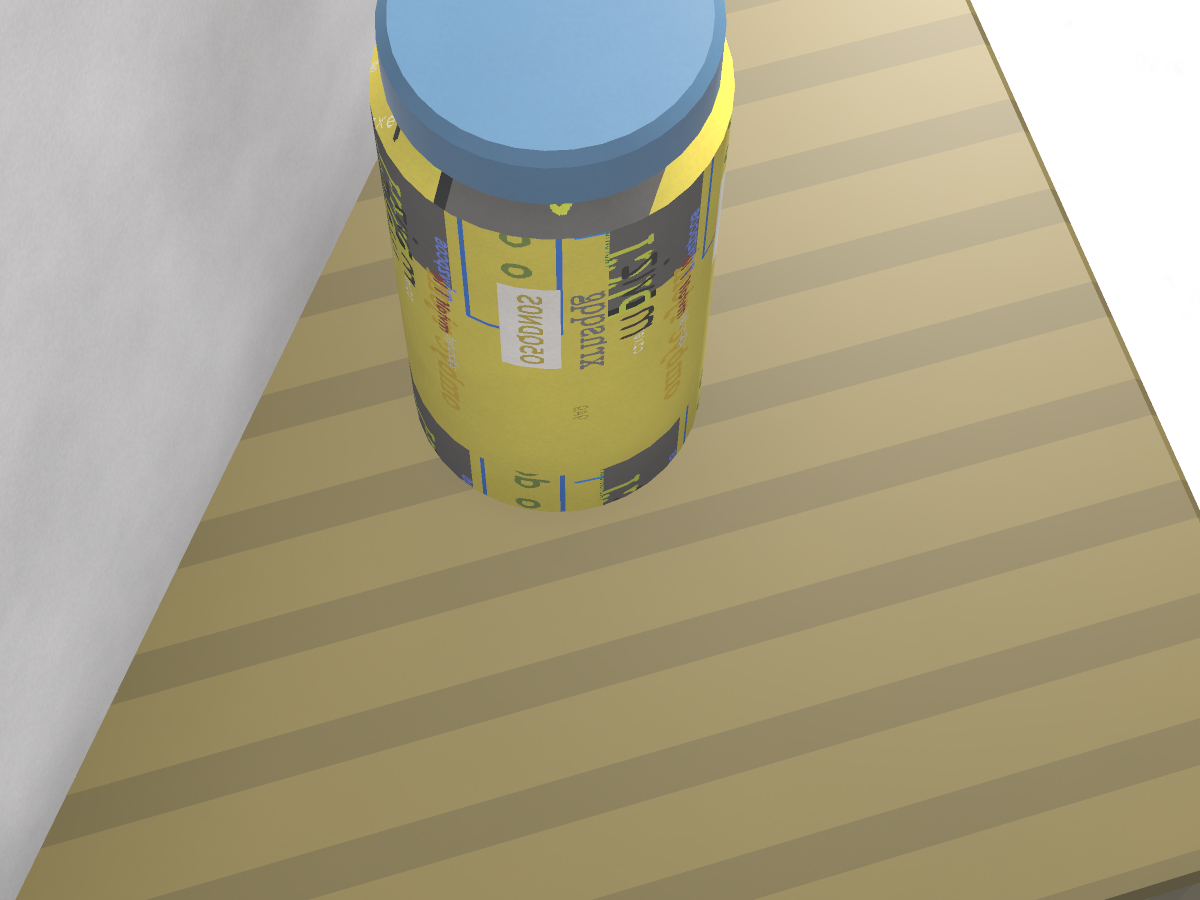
Along the viewing direction, how far away is the jar at <553, 231> in meters? Return JSON.

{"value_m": 0.367}

camera to the spot at <309, 280> distance pls
Use meters. Return JSON.

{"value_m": 0.495}

closest to cam between the spot at <6, 69> and the spot at <380, 255>? Return JSON.

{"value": "spot at <6, 69>"}

